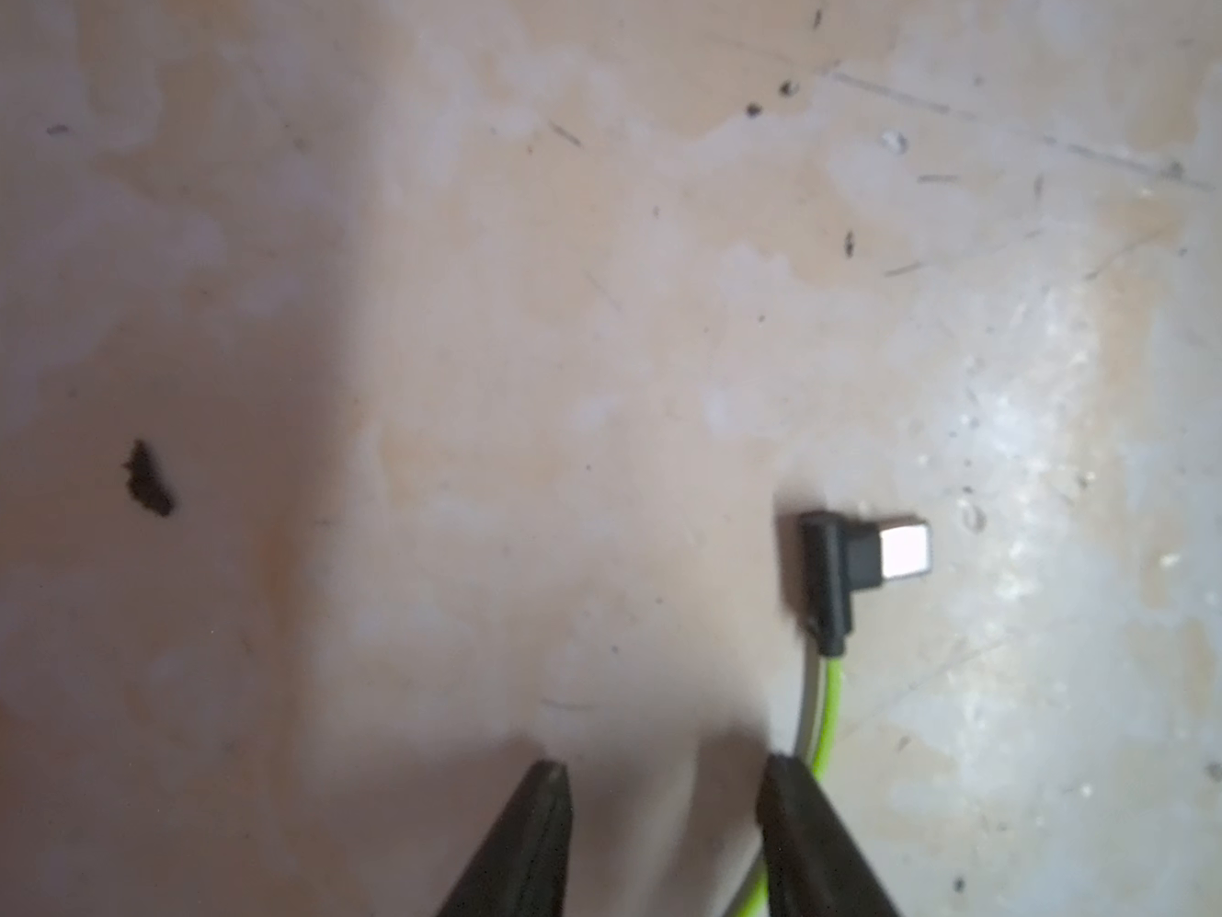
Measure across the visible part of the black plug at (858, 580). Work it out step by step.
Actual span ≈ 1.7 cm
Opposite edges: (805, 586), (912, 576)
Span in pixels = √((912 - 805)² + (586 - 576)²) = 107 px
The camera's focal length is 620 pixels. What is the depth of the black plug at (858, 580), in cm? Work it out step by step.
Distance = focal length · actual span / span in pixels = 620 · 1.7 / 107 = 9.9 cm
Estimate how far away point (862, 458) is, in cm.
9.5
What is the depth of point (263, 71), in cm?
9.1
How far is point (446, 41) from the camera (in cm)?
9.0
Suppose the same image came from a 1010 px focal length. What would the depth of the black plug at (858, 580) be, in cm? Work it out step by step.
Distance = focal length · actual span / span in pixels = 1010 · 1.7 / 107 = 16.0 cm
